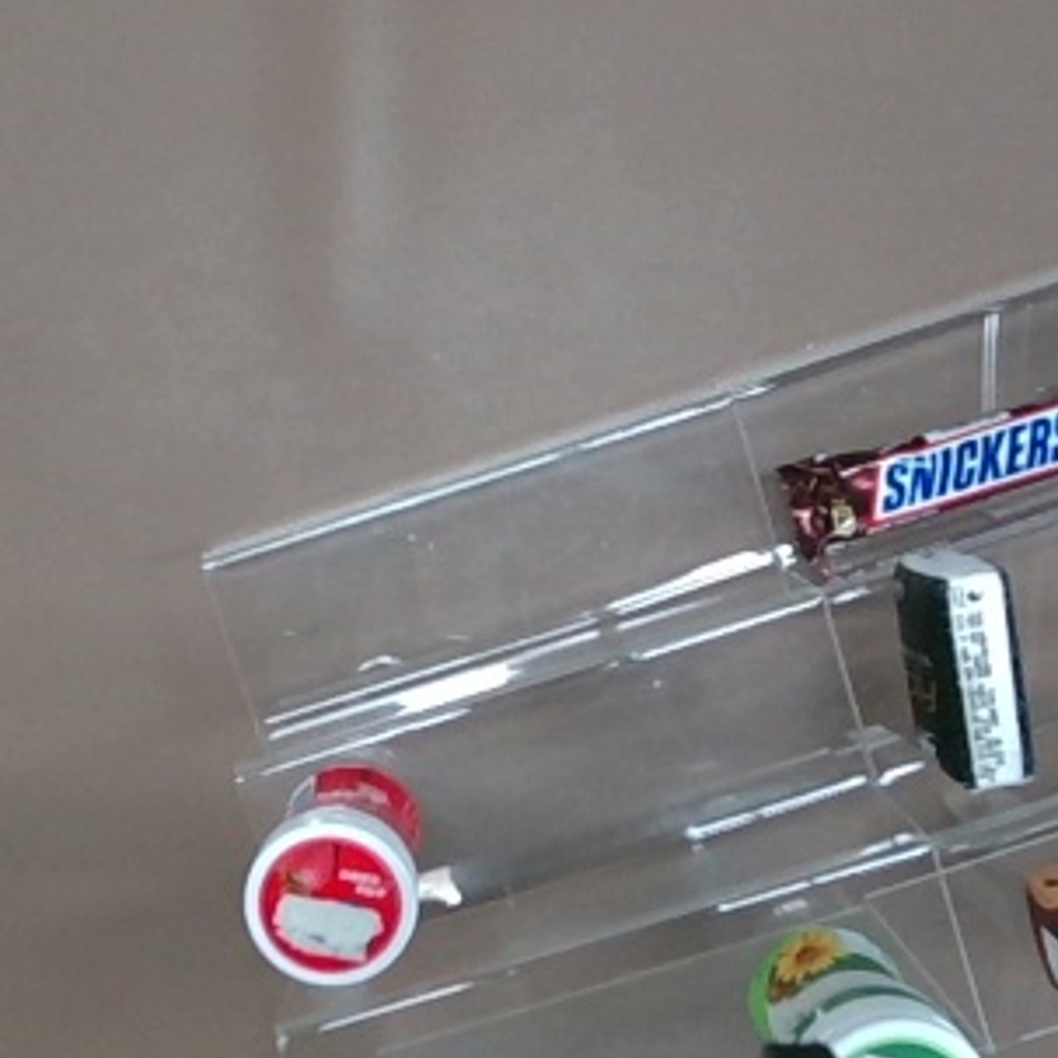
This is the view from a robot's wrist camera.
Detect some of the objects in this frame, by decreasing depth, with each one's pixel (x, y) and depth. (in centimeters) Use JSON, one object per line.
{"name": "small black box", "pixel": [958, 623], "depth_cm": 43.7}
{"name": "white bottle red lid", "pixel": [333, 888], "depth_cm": 43.0}

